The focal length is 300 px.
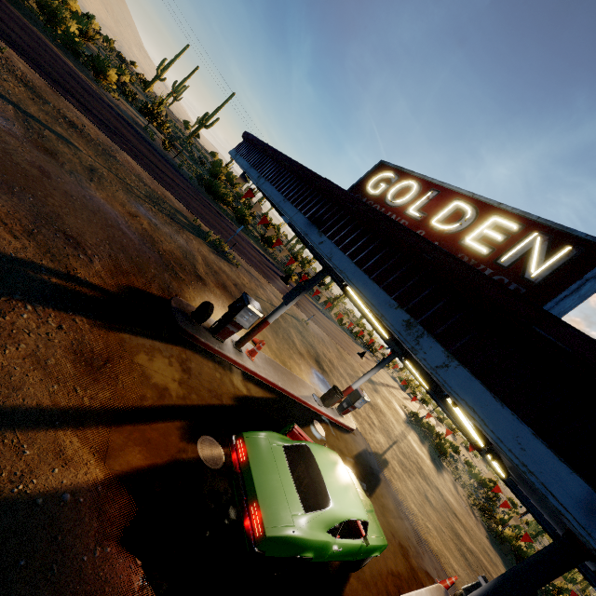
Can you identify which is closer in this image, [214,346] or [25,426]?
[25,426]

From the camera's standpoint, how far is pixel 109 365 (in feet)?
17.2

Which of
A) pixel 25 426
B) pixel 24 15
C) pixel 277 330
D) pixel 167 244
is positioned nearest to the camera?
pixel 25 426

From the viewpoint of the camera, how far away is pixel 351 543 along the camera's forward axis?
573 cm

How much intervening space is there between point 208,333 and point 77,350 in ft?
12.8

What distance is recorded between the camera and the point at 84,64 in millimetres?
20938

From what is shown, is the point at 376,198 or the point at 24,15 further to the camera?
the point at 24,15

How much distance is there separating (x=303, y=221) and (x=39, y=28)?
2652 cm

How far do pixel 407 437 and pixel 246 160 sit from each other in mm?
25366

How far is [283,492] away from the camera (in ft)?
16.3

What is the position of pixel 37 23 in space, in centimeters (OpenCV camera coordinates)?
(-1623, -1710, 1858)

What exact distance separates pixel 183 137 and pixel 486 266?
5504cm

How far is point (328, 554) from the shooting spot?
5.29m

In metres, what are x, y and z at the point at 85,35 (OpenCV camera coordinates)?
(-20.90, -25.74, 29.27)

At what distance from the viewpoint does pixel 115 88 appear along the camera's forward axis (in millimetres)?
24656

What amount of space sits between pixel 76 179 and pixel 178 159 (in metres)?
20.9

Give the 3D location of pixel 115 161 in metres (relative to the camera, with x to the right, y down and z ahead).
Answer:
(-7.72, -5.75, 12.57)

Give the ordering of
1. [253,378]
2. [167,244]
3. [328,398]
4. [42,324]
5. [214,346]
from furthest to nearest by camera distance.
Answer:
1. [328,398]
2. [167,244]
3. [253,378]
4. [214,346]
5. [42,324]

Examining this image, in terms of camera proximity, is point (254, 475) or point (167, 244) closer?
point (254, 475)

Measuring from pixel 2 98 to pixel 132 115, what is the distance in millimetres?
17665

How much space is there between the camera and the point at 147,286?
8195 mm

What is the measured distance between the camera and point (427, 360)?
87.6 inches

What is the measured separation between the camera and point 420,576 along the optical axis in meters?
9.62
